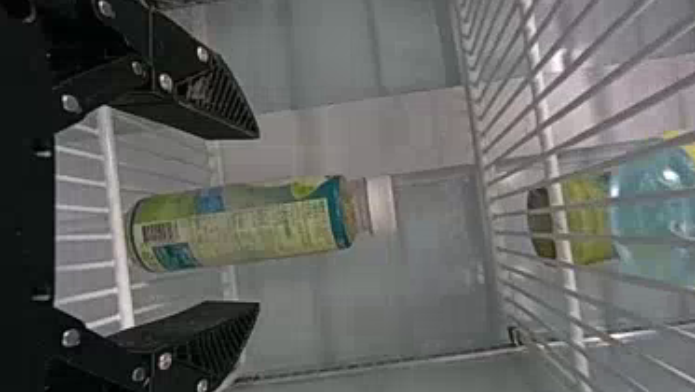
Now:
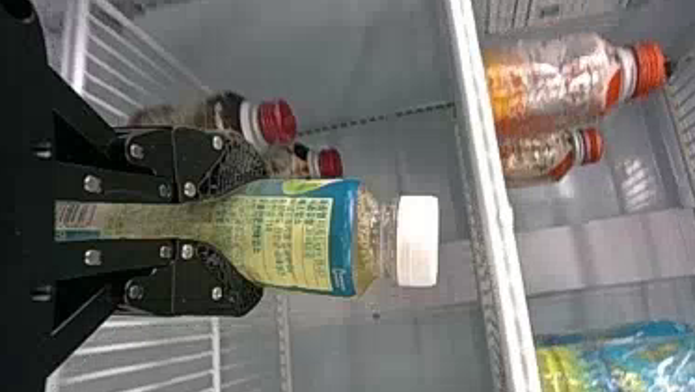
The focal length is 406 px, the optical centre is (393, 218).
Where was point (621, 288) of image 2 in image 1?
[637, 147]
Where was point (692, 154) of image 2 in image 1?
out of view
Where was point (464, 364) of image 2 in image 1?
[456, 242]
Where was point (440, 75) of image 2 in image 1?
out of view
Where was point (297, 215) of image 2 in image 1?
moved
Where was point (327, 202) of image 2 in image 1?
moved
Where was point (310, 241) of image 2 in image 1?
moved
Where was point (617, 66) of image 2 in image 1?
out of view
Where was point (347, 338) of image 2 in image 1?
hidden
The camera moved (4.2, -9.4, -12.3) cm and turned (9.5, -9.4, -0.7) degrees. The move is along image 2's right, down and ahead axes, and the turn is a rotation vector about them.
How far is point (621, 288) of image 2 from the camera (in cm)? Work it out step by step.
Match in image 1: (637, 147)
Lens distortion: small
Corrected for the turn = (637, 147) rotated by (-9.5, 9.4, 0.7) degrees = (734, 214)
Parallax in x = 734 - 621 = 113 px
Pixels from centre = 734 - 393 = 341 px
Depth = (focal length * move right - pixels from centre * move ahead) / parallax = (406 * 4.2 - 341 * (-12.3)) / 113 = (1705.2 - (-4194.3)) / 113 = 5899.5 / 113 = 52.2 cm
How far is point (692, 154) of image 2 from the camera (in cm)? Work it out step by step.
Match in image 1: out of view, so can't triangulate
Estimated depth ≈ 50.1 cm
